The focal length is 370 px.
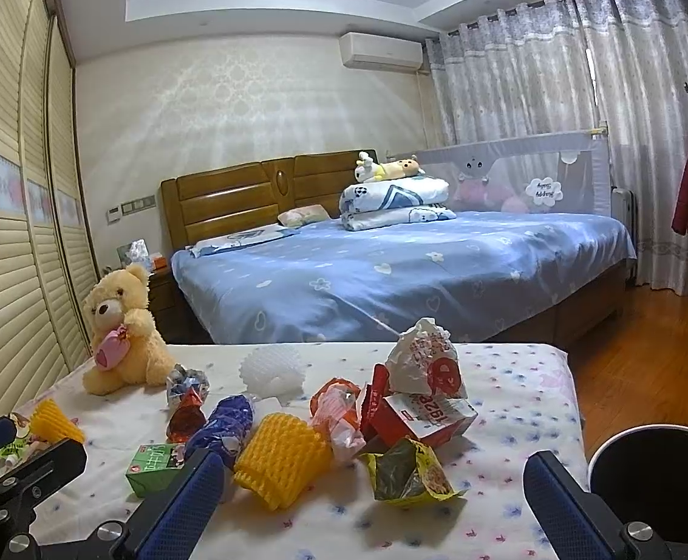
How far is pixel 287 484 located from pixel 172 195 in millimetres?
2460

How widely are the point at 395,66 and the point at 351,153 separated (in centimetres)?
103.6

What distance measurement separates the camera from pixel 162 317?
215.5cm

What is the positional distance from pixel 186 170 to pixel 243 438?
8.187 feet

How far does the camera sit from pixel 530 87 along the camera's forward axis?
7.748 feet

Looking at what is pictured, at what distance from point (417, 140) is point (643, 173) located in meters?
2.031

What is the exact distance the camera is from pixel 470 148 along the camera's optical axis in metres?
2.264

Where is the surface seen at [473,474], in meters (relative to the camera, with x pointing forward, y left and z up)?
(0.256, -0.103, -0.151)

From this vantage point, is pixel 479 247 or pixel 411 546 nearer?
pixel 411 546

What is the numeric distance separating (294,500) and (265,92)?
2914 millimetres

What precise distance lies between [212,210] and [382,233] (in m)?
1.379

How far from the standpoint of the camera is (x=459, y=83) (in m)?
2.904

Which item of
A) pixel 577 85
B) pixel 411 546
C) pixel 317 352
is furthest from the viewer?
pixel 577 85

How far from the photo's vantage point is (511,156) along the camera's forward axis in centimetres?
201.3

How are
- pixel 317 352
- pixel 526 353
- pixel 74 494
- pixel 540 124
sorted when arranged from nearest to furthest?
1. pixel 74 494
2. pixel 526 353
3. pixel 317 352
4. pixel 540 124

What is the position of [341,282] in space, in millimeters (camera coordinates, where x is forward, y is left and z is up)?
(769, 5, -5)

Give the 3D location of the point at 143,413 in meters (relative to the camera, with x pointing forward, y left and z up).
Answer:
(0.450, 0.287, -0.173)

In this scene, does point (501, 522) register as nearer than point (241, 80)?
Yes

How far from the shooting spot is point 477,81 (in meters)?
2.750

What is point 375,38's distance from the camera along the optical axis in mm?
2801

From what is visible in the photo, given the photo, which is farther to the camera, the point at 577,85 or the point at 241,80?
the point at 241,80

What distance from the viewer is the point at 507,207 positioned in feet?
6.939

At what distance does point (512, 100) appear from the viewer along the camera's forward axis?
8.348ft
